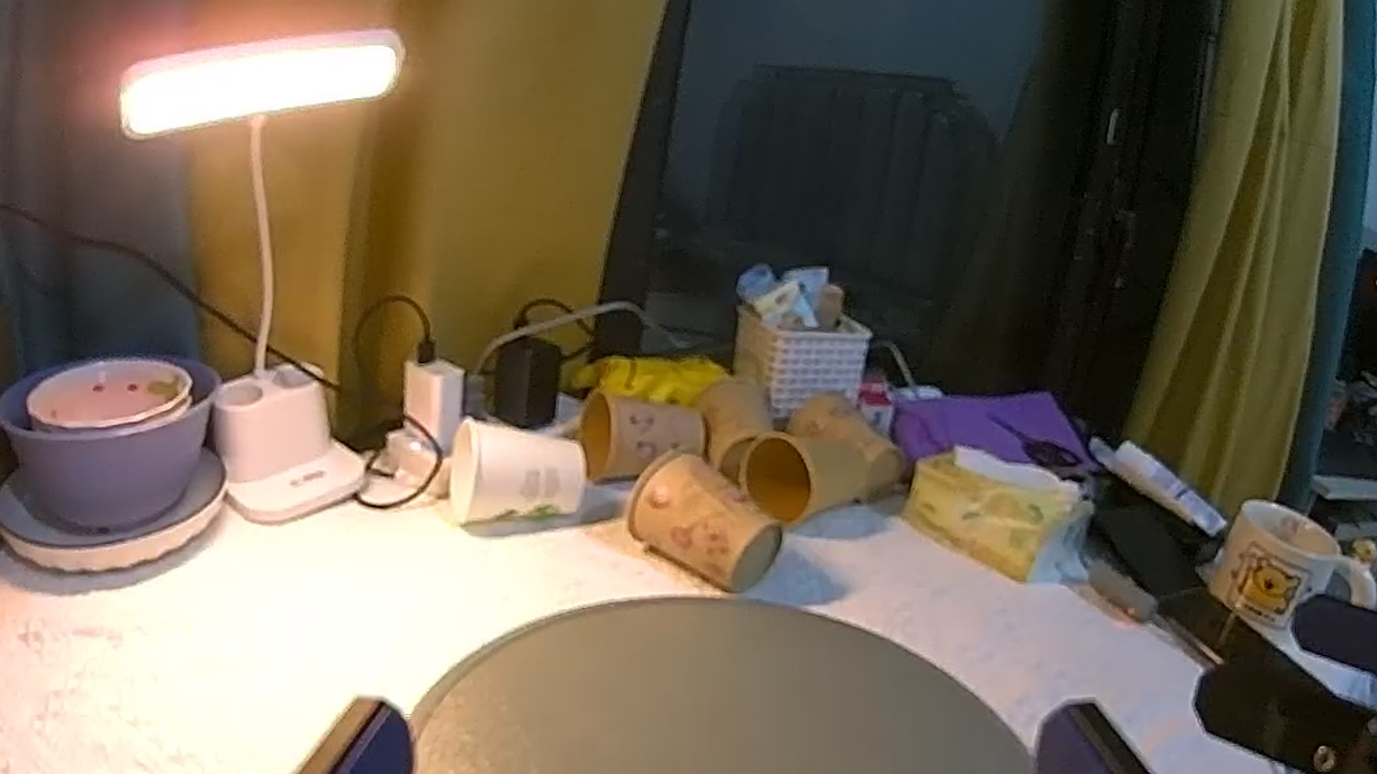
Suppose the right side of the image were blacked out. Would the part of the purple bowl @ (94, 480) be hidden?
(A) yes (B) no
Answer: B
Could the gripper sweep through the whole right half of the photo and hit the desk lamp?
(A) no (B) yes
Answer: A
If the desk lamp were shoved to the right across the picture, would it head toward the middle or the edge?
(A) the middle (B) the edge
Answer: A
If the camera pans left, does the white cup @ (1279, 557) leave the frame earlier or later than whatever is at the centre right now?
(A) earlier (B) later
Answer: A
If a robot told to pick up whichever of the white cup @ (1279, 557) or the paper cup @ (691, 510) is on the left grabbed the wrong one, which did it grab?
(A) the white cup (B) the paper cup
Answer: A
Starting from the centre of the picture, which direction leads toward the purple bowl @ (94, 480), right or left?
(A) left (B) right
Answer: A
